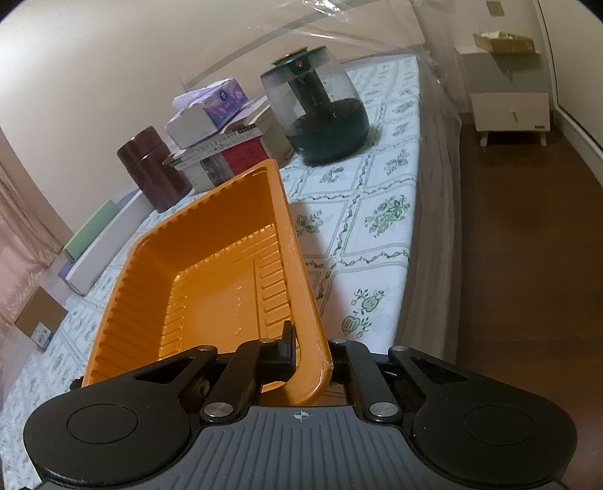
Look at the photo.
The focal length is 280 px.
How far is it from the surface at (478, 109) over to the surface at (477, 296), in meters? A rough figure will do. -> ~0.85 meters
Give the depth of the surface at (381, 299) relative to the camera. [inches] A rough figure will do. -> About 7 inches.
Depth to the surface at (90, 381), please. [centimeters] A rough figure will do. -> Close to 16 centimeters.
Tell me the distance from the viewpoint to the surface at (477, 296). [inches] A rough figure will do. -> Depth: 27 inches.
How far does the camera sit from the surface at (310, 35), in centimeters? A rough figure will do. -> 112 centimeters, roughly.
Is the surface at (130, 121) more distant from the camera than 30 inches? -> Yep.
